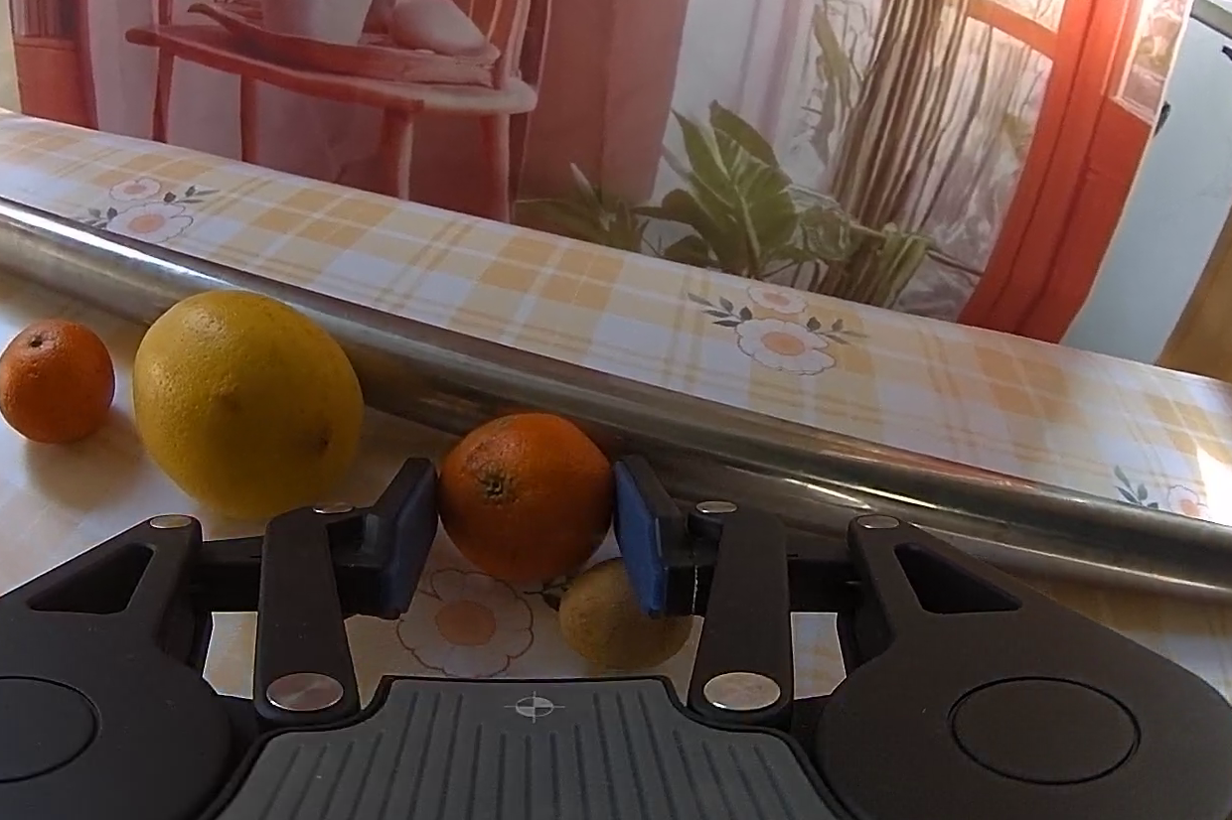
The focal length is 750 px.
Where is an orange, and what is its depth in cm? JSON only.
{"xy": [523, 491], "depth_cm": 13.4}
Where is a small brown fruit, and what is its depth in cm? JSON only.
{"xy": [606, 625], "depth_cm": 14.0}
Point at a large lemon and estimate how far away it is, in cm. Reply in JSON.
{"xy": [247, 397], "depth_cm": 15.1}
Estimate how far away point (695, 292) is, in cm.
30.0
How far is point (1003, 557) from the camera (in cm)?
16.8
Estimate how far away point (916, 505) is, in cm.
17.4
